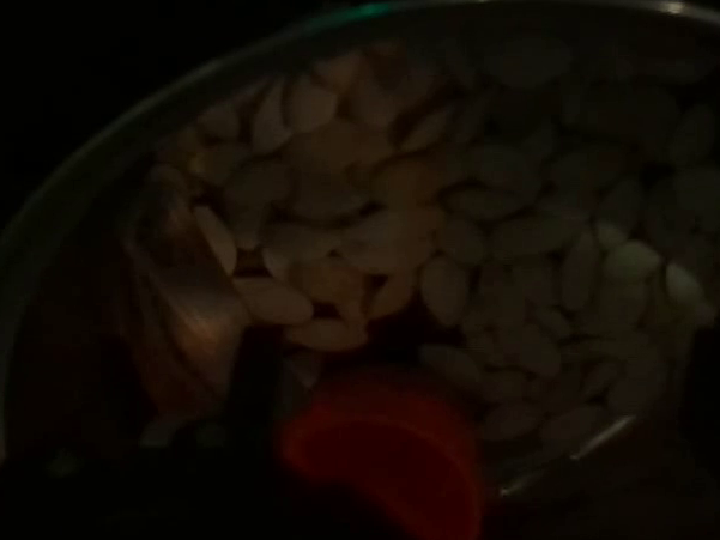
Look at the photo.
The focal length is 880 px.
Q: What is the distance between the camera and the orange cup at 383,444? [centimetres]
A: Somewhere near 21.5 centimetres.
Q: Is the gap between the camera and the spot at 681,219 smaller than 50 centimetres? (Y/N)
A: Y.
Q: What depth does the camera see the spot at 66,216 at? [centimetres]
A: 12.7 centimetres or so.
